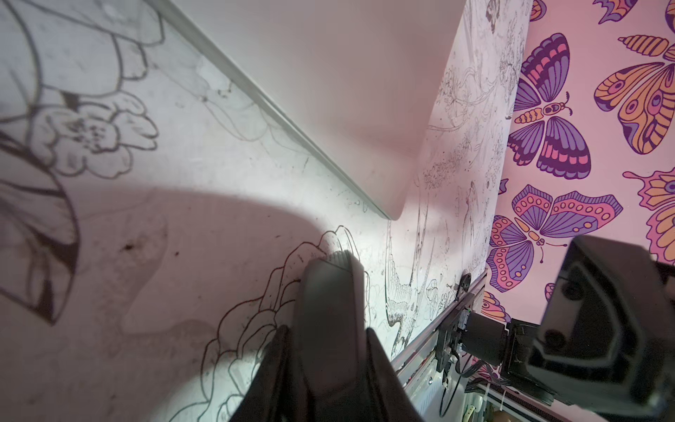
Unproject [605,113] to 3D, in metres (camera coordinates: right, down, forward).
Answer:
(0.605, -0.190, 0.513)

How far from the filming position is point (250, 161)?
0.084 m

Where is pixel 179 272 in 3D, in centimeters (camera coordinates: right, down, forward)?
(-4.5, 1.9, 7.3)

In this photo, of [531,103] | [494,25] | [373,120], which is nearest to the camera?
[373,120]

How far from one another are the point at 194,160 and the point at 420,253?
0.215 meters

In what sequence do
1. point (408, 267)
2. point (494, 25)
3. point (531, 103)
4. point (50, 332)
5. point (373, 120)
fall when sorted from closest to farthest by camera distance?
point (50, 332) < point (373, 120) < point (408, 267) < point (494, 25) < point (531, 103)

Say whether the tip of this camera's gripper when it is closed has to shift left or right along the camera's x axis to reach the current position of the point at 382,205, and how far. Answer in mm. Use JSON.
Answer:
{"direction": "right", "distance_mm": 36}

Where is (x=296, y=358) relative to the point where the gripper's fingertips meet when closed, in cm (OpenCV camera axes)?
(-0.9, -0.7, -2.3)

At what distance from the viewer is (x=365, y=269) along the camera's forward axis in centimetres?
15.5

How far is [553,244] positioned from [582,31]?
1.500 feet

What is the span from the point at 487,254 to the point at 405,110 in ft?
2.128

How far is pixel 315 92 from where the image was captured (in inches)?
3.87

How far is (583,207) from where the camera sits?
0.533 m

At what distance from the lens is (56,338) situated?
5.5 centimetres

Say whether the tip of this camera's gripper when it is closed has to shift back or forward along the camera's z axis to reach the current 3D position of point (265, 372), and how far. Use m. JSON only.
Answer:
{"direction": "back", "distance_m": 0.027}

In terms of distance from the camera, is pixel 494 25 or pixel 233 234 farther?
pixel 494 25

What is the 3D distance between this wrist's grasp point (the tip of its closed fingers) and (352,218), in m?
0.061

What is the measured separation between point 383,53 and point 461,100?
176mm

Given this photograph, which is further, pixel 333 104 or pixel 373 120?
pixel 373 120

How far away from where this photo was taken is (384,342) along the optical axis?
197mm

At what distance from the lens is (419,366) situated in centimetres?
28.1

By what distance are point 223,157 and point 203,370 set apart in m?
0.070

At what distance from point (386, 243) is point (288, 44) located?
131 mm

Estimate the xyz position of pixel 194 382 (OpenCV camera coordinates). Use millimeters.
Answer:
(-45, 57, 82)

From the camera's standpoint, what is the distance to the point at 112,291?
2.43 inches

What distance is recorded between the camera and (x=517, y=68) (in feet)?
1.706
